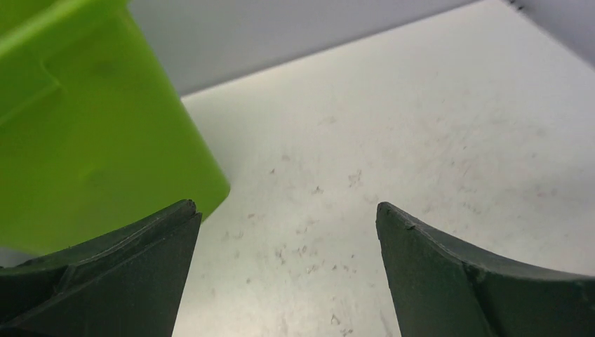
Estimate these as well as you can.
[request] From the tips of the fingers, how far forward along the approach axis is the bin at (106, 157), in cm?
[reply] 13.2 cm more.
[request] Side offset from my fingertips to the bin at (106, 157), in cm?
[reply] Maybe 19.9 cm to the left.
